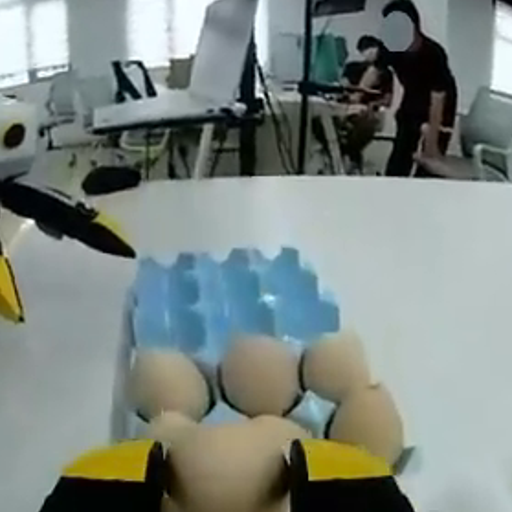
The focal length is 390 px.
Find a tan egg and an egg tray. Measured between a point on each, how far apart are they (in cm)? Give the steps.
Tan egg: at (259, 366), depth ≈ 20.3 cm
Egg tray: at (197, 301), depth ≈ 27.4 cm
Difference across the image ≈ 4.7 cm
Depth difference = 27.4 - 20.3 = 7.1 cm
Total distance = √(difference across the image² + depth difference²) = √(4.7² + 7.1²) = 8.5 cm
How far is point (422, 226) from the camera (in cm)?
49.9
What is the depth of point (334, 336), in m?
0.22
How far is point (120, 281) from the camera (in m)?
0.37
